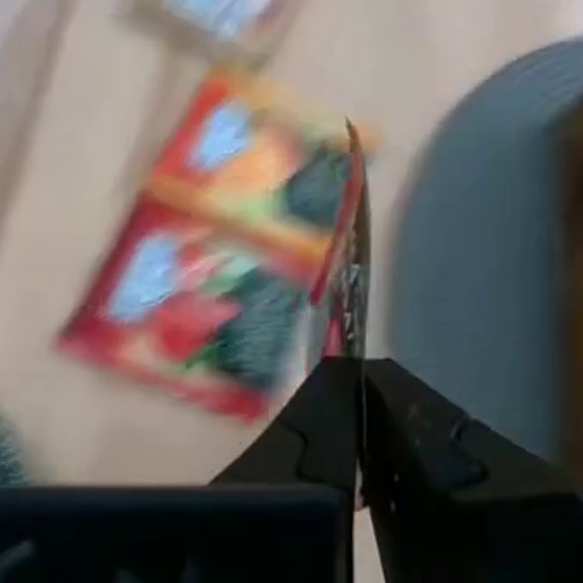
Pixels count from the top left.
The red tea packet @ [186, 320] is approximately 7.4 centimetres in width.
